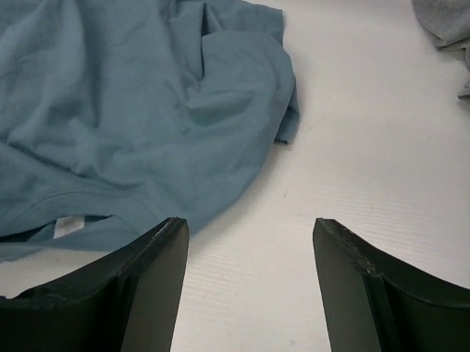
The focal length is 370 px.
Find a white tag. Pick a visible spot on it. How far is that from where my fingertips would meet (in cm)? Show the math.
Where the fingertips would meet: at (249, 227), depth ~ 14.9 cm
White tag: at (70, 224), depth ~ 33.4 cm
Ahead = object depth - fingertip depth = 33.4 - 14.9 = 18.5 cm
Right of the fingertips ~ -16.5 cm
Down from the fingertips ~ 2.4 cm
Total distance = sqrt(ahead**2 + right**2 + down**2) = sqrt(18.5**2 + (-16.5)**2 + 2.4**2) = 24.9 cm
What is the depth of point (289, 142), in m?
0.344
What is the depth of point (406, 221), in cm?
33.2
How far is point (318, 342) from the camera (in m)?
0.315
